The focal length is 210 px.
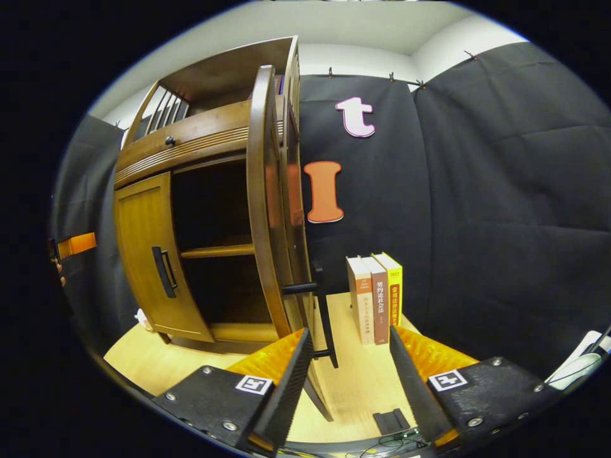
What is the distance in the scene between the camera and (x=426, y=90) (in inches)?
33.33

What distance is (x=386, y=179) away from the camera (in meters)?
0.951

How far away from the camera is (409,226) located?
95.7 cm

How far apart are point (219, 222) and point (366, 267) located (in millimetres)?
642

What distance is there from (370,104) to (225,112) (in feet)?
3.055

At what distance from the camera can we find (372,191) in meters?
0.960

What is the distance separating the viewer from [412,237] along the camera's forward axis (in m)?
0.959

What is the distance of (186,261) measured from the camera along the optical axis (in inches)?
18.77

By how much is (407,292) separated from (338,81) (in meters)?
1.519

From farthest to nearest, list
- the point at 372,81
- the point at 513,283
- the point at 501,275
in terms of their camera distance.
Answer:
the point at 372,81, the point at 501,275, the point at 513,283

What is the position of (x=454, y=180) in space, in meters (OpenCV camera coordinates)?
(0.707, -0.281, 0.763)

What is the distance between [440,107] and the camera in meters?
0.767

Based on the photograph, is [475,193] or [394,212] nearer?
[475,193]

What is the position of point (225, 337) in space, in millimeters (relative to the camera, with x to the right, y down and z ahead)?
(-259, 358, 497)

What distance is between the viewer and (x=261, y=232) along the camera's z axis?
0.126 m

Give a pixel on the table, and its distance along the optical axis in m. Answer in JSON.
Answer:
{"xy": [351, 381], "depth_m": 0.362}

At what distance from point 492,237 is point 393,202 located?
1.742 ft

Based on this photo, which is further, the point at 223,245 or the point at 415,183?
the point at 415,183
